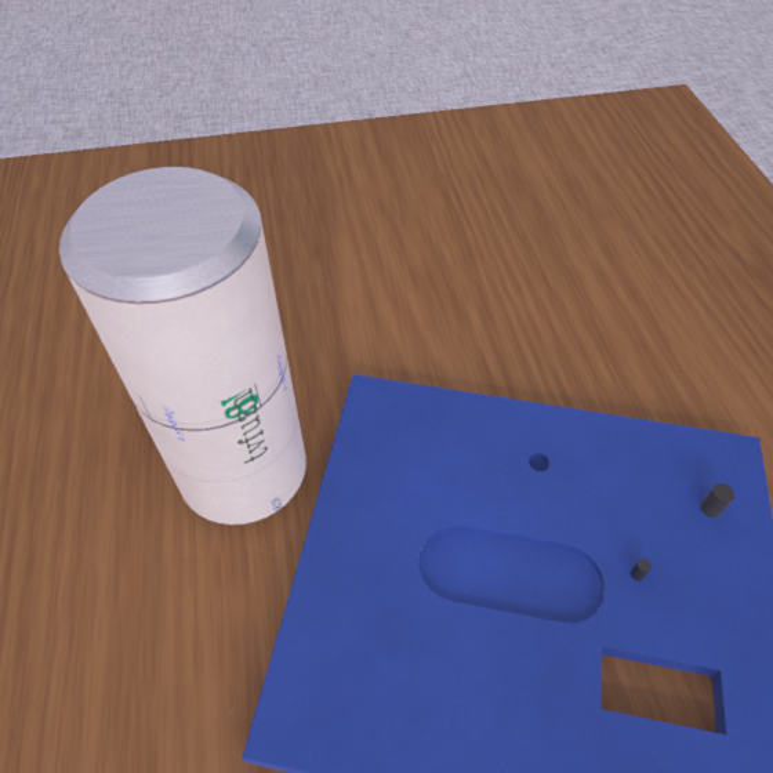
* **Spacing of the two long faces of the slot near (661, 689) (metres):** 0.02
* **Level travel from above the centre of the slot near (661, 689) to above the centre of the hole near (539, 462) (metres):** 0.09
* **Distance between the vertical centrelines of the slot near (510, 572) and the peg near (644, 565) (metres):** 0.05
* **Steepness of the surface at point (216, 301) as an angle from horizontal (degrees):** 90
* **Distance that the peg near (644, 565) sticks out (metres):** 0.01
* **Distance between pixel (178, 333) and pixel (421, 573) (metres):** 0.13
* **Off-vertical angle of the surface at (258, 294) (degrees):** 0
